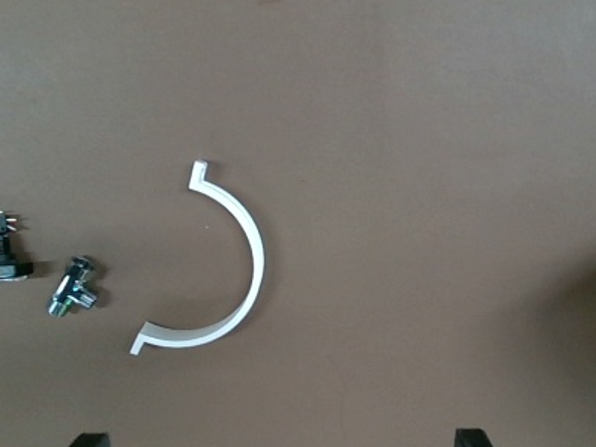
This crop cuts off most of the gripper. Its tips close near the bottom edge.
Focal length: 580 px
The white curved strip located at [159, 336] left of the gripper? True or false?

True.

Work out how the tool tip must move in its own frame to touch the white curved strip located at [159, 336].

Left: 148 mm; down: 82 mm; forward: 392 mm.

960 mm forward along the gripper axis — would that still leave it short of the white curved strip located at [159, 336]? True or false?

False.

